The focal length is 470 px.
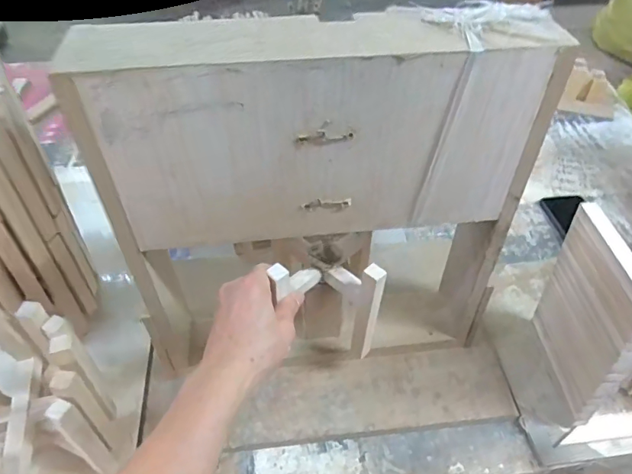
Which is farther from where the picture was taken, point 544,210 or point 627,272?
point 544,210

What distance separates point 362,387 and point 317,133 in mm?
370

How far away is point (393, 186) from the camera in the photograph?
42.9 centimetres

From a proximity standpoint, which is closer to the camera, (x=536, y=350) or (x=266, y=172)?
(x=266, y=172)

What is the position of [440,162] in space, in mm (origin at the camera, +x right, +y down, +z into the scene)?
(111, -66, 417)

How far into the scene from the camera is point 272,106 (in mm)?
357

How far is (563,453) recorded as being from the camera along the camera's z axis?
554 mm

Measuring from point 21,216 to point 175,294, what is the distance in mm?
189

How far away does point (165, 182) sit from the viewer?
392 mm

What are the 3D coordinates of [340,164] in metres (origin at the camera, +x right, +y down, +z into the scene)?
(0.021, -0.062, 0.403)

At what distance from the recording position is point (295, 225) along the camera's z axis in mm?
447

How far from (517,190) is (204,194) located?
0.960ft

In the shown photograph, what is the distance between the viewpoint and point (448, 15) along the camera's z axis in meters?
0.374

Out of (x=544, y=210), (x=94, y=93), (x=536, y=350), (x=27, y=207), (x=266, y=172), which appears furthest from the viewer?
(x=544, y=210)

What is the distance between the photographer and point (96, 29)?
0.368 m

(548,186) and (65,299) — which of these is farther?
(548,186)

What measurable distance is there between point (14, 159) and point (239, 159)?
0.870 ft

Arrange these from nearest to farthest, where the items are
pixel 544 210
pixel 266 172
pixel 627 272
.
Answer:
pixel 266 172, pixel 627 272, pixel 544 210

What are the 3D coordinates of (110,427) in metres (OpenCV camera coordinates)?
(-0.232, 0.215, 0.539)

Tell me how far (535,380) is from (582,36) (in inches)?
89.49

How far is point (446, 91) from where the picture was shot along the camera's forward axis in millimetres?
365

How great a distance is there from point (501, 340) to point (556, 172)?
1.416 ft

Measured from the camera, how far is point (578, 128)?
1018mm
